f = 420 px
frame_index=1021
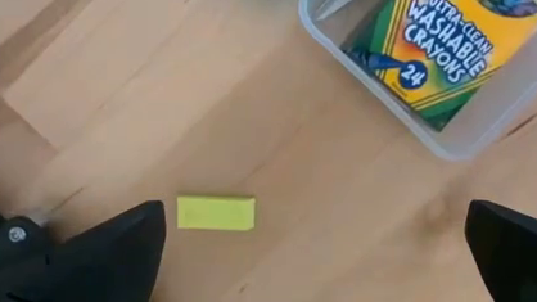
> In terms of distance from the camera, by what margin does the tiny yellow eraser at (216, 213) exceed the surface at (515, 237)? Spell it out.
nineteen centimetres
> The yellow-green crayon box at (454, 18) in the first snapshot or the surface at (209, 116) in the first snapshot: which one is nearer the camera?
the yellow-green crayon box at (454, 18) in the first snapshot
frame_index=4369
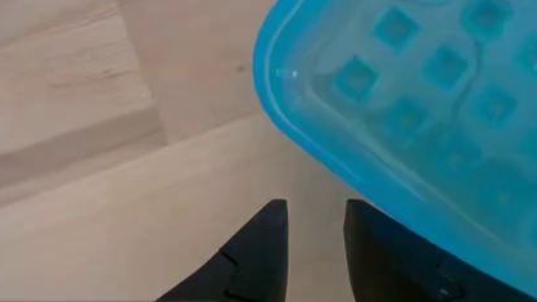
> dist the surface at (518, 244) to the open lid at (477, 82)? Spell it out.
five centimetres
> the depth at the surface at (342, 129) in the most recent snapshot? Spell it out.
twelve centimetres
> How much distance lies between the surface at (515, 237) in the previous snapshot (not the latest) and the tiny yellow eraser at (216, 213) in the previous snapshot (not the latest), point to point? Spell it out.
twenty-one centimetres
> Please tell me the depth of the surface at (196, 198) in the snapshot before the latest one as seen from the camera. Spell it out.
twenty-seven centimetres
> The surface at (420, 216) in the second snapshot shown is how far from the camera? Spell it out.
twelve centimetres
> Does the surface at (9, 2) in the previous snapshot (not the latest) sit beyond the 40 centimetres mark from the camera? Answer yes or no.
no
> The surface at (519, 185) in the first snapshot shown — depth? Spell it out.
twenty-eight centimetres
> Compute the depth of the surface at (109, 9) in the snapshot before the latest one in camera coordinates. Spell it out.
twenty-five centimetres
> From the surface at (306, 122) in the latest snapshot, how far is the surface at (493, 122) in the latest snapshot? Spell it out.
five centimetres
